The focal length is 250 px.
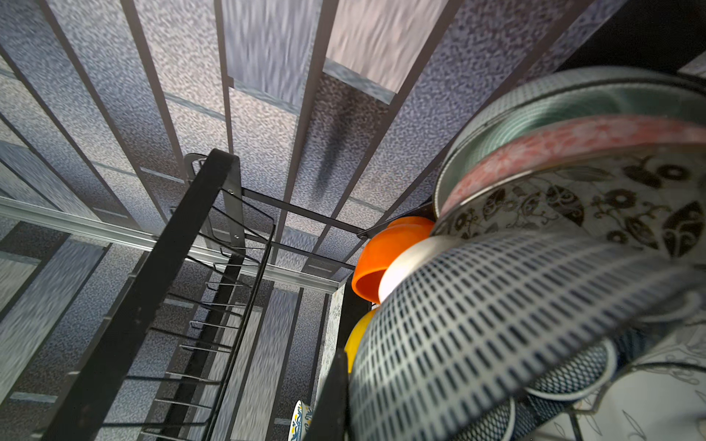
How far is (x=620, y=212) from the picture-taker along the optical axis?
0.126 metres

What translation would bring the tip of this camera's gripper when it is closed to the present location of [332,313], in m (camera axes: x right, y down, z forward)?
(-0.067, 0.192, 0.609)

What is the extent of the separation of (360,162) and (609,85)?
28.9cm

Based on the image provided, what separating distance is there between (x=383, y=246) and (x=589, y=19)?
9.20 inches

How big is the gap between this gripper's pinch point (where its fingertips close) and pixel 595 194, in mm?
143

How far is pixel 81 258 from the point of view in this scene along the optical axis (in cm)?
63.5

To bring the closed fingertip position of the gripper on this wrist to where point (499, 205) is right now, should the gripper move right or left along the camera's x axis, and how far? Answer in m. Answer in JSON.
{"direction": "right", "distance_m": 0.085}

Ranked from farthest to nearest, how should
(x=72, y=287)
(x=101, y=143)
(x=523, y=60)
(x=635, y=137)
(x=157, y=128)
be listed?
(x=72, y=287) > (x=101, y=143) > (x=157, y=128) > (x=523, y=60) > (x=635, y=137)

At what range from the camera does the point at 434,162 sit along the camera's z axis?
33.7 cm

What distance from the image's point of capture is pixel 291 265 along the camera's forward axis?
2.457 feet

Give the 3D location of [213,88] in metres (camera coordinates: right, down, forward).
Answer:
(-0.172, -0.149, 0.296)

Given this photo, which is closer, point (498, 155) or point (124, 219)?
point (498, 155)

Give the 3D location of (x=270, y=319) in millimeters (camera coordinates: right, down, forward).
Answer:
(-254, 268, 727)

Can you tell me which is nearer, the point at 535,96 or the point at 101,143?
the point at 535,96

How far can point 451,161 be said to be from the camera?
123mm

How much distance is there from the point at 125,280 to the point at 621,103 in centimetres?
91.3

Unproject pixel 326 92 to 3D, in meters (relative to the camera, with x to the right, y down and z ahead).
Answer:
(-0.033, -0.137, 0.280)

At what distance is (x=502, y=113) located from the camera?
10.5cm

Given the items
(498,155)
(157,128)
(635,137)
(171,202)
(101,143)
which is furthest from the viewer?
(171,202)

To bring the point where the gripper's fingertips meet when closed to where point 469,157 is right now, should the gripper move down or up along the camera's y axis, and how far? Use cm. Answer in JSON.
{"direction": "up", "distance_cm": 7.9}

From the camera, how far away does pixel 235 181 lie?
22.0 cm

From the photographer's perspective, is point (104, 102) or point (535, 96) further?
point (104, 102)

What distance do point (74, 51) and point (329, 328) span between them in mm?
664

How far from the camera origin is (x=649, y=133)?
6.9 cm

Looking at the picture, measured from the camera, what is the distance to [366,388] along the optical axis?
0.065m

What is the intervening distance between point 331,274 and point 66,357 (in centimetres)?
62.4

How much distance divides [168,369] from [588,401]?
0.785 metres
